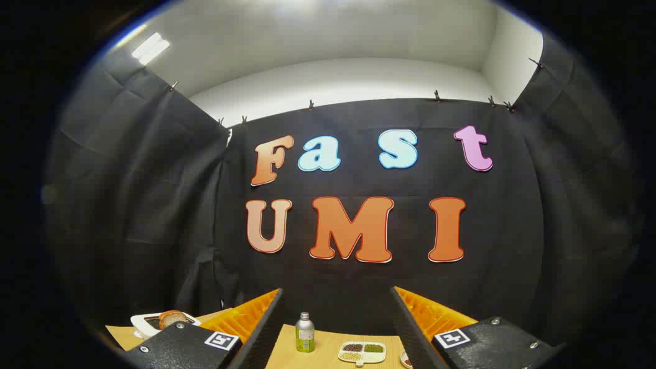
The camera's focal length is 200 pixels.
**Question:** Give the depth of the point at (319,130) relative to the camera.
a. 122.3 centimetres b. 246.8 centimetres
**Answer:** a. 122.3 centimetres

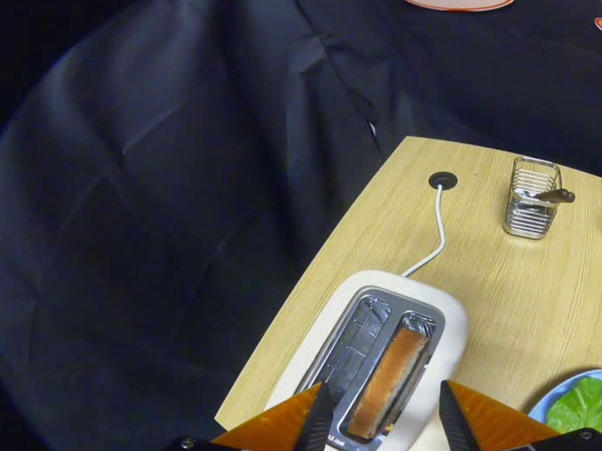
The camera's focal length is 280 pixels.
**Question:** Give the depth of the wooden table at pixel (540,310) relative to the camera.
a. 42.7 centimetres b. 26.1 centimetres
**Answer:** b. 26.1 centimetres

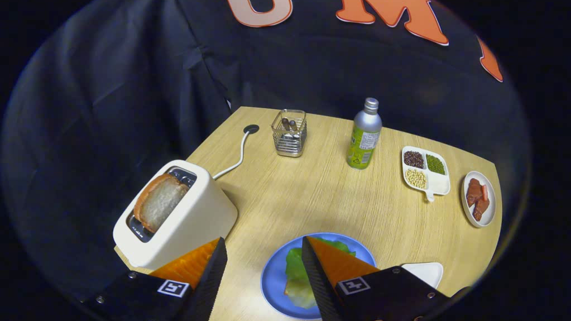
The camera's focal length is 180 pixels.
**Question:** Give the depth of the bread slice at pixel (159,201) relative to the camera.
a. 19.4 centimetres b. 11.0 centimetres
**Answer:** a. 19.4 centimetres

